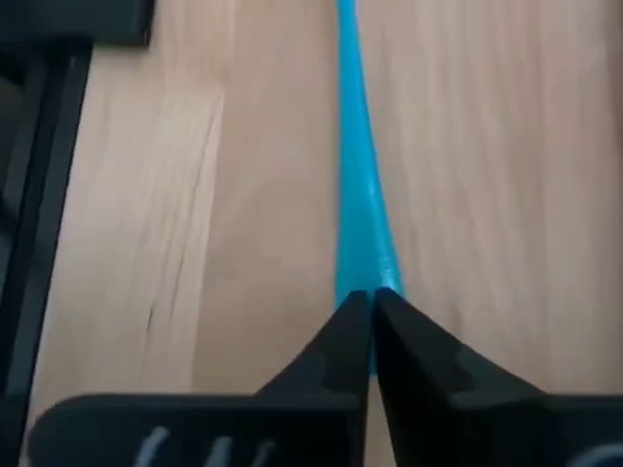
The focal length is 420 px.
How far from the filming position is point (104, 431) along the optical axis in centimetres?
3.6

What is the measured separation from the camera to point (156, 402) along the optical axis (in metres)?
0.035

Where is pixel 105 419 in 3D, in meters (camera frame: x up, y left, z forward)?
(-0.016, 0.017, 0.036)

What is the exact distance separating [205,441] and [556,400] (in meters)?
0.030

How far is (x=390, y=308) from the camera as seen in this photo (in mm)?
91

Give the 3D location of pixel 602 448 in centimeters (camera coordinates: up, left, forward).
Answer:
(-1.8, -2.5, 3.5)

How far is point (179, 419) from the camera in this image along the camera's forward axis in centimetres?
3.5

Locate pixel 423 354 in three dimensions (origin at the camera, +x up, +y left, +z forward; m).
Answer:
(-0.020, -0.019, 0.069)

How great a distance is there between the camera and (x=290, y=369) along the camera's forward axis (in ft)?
0.216

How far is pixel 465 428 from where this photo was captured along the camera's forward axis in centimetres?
5.0

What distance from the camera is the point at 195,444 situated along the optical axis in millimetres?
36

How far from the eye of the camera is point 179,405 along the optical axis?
0.115ft

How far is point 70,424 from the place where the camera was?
1.42 inches
